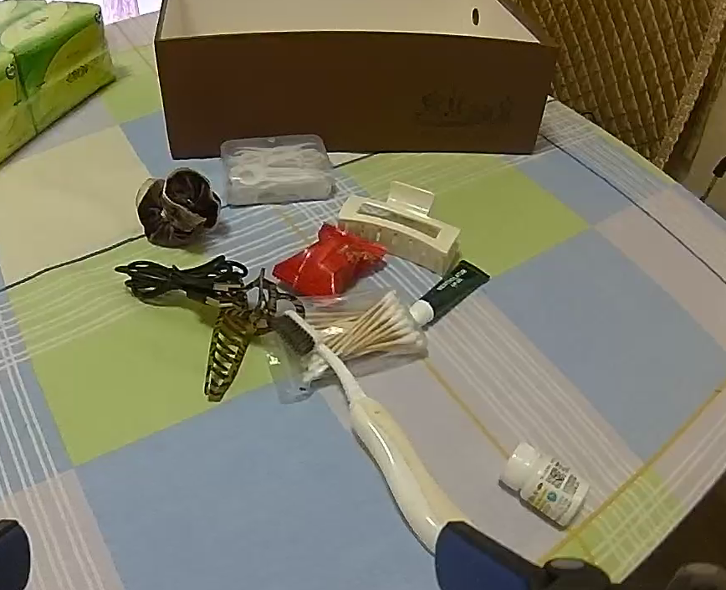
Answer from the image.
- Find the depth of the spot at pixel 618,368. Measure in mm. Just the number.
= 403
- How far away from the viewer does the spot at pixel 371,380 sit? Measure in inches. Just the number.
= 14.8
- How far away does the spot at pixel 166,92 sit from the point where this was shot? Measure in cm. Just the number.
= 47.4
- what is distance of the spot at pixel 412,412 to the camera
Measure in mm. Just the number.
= 361
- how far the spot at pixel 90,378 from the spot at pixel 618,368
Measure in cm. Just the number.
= 34.8
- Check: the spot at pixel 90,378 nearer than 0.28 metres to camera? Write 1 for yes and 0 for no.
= 0
